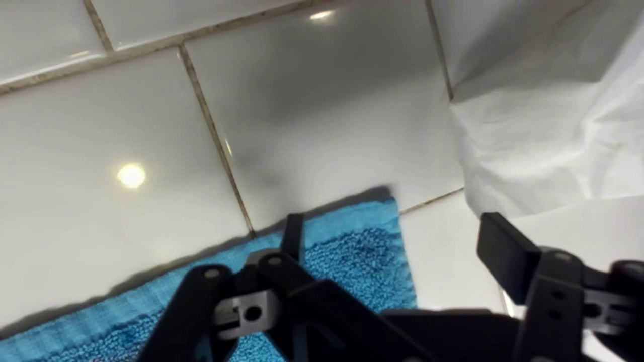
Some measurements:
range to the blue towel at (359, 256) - 17.5 cm
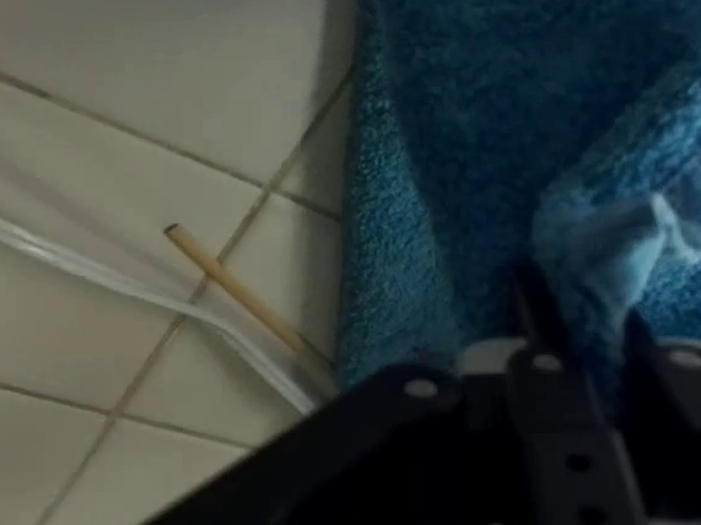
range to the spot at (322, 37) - 25.7 cm
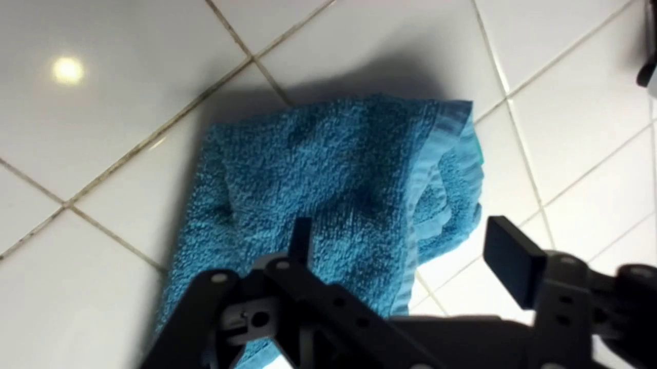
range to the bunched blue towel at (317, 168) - 18.5 cm
